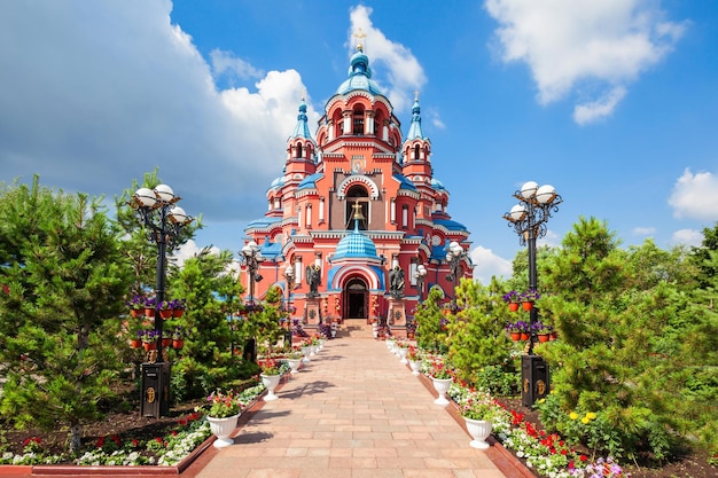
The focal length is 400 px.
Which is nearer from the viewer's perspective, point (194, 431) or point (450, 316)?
point (194, 431)

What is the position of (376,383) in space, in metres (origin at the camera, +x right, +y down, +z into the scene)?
(0.53, 4.32, 11.83)

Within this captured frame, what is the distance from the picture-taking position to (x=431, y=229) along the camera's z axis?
126ft

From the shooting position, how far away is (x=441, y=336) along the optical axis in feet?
50.8

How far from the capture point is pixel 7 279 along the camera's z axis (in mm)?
6281

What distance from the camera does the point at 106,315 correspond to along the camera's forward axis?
21.4 ft

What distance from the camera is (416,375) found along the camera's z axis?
42.9 feet

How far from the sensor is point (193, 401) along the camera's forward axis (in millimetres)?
9477

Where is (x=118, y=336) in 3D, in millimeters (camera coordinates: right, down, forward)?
(-4902, 1989, 8078)

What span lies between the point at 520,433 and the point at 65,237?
801 centimetres

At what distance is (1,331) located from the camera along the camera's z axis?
6.02 m

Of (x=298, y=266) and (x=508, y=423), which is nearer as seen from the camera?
(x=508, y=423)

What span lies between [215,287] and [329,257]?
724 inches

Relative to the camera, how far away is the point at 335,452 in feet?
20.7

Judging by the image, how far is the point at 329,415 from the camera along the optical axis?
8.36 m

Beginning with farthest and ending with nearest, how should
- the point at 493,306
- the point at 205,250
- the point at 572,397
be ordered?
the point at 205,250, the point at 493,306, the point at 572,397

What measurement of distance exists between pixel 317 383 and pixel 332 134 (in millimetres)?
25690

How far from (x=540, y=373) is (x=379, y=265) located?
19.4 meters

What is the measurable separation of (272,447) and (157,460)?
169 centimetres

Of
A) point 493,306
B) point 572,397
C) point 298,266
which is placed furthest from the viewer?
point 298,266

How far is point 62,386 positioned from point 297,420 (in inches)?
162

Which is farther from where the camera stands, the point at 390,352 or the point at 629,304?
the point at 390,352

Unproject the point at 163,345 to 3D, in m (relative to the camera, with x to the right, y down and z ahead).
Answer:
(-4.17, 2.28, 8.45)
